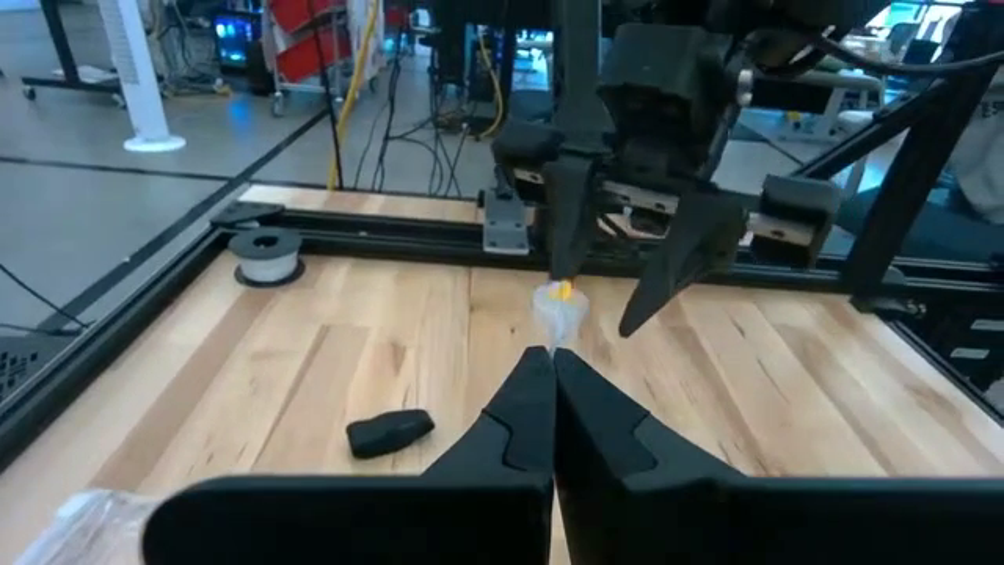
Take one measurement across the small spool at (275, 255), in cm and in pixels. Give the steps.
Actual size ≈ 5.2 cm
Opposite edges: (239, 260), (296, 253)
Size in pixels = √((296 − 239)² + (260 − 253)²) = 57 px
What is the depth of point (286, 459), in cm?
32.8
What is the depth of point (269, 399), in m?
0.371
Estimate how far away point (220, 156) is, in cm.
293.5
